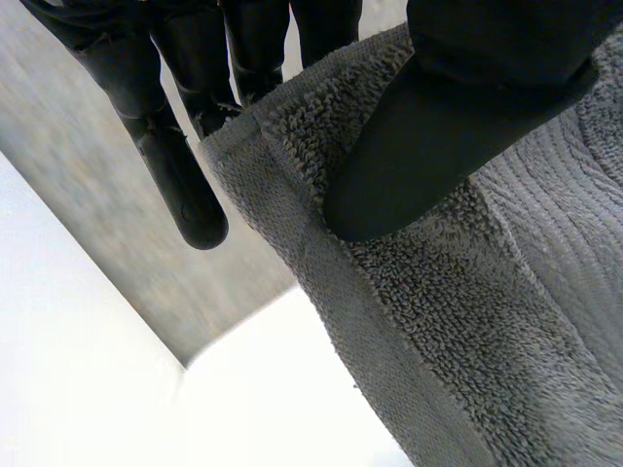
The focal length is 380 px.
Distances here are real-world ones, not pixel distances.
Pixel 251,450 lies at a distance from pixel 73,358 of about 25.2 centimeters.
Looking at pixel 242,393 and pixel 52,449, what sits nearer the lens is pixel 52,449.
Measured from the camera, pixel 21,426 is 35.7 centimeters away.
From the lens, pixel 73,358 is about 47.0 centimeters away.
